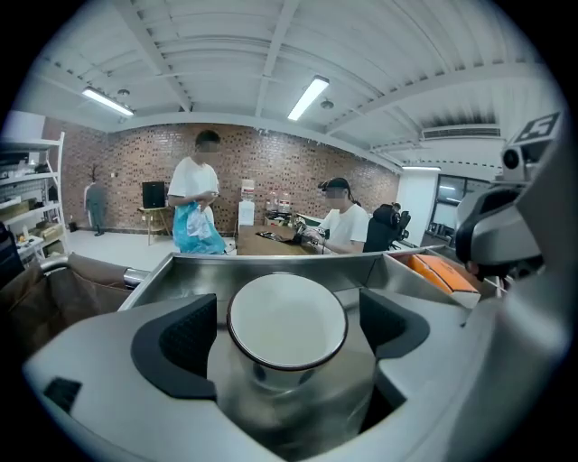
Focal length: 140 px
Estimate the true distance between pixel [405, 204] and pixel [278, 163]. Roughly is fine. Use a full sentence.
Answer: The vector from pixel [405, 204] to pixel [278, 163] has a length of 15 feet.
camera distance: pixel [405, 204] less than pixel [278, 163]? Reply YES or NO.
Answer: NO.
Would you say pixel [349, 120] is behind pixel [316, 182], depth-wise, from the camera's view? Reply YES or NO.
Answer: NO.
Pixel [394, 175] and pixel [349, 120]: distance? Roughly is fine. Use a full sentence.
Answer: Taking depth into account, pixel [394, 175] and pixel [349, 120] are 11 feet apart.
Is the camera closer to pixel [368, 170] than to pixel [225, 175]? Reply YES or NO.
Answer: NO.
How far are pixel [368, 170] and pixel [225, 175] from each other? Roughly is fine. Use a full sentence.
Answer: Pixel [368, 170] and pixel [225, 175] sit about 13 feet from each other.
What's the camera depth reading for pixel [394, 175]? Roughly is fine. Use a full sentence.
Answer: From the lens, pixel [394, 175] is about 13 feet away.
